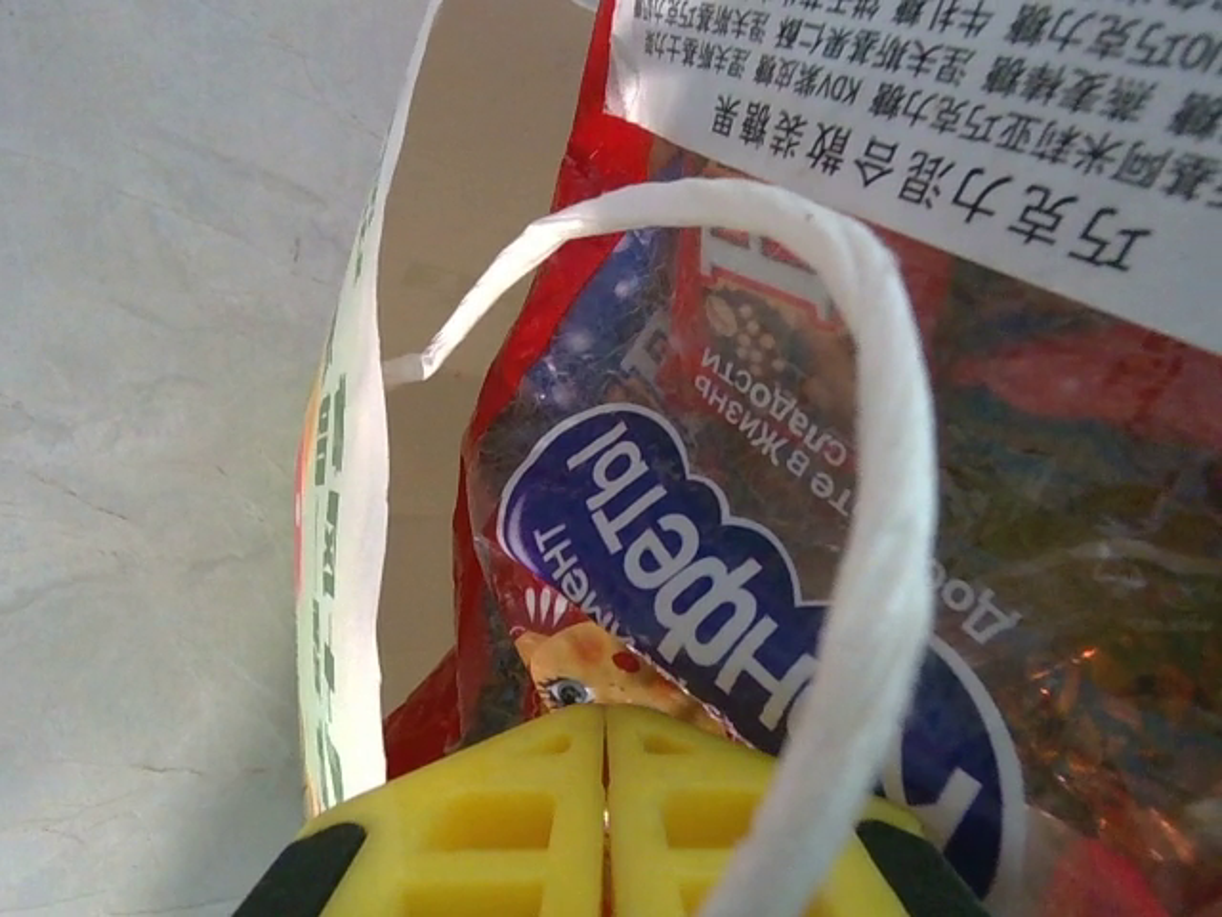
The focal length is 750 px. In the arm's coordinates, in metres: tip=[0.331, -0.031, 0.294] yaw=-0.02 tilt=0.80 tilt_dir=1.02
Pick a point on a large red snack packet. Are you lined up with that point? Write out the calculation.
Large red snack packet: pixel (659, 476)
Going straight down, the gripper lands at: (313, 661)
Gap right in the picture ≈ 0.008 m
Gap up in the picture ≈ 0.034 m
Picture right, in the arm's axes = (cos(yaw), sin(yaw)) = (cos(-0.02), sin(-0.02)) = (1.000, -0.020)
Picture up, in the arm's axes = (-sin(yaw), cos(yaw)) = (0.020, 1.000)
Move = gap right × picture right + gap up × picture up = 0.008 × (1.000, -0.020) + 0.034 × (0.020, 1.000) = (0.009, 0.034) m
New position = tip + move = (0.331, -0.031) + (0.009, 0.034) = (0.340, 0.003) m
Distance to move = √(0.009² + 0.034²) = 0.035 m
Lined up (within 0.02 m)? 0.035 ≥ 0.02, so no
